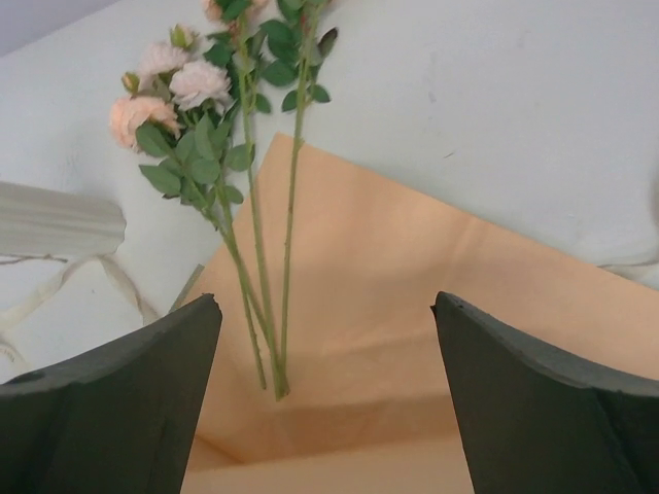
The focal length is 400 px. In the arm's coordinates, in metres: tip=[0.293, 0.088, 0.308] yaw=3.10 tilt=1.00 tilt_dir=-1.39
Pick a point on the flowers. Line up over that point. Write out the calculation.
Flowers: at (174, 86)
Where the gripper would land: (421, 290)
Offset right in the picture ~ -0.277 m
Offset up in the picture ~ 0.245 m
Picture right, in the arm's axes = (cos(yaw), sin(yaw)) = (cos(3.10), sin(3.10)) = (-0.999, 0.042)
Picture up, in the arm's axes = (-sin(yaw), cos(yaw)) = (-0.042, -0.999)
Move = offset right * picture right + offset up * picture up = -0.277 * (-0.999, 0.042) + 0.245 * (-0.042, -0.999) = (0.266, -0.256) m
Goal = tip + move = (0.293, 0.088) + (0.266, -0.256) = (0.559, -0.168) m
Distance to move = sqrt(0.266**2 + (-0.256)**2) = 0.369 m
Already lined up (within 0.02 m)? 0.369 >= 0.02, so no
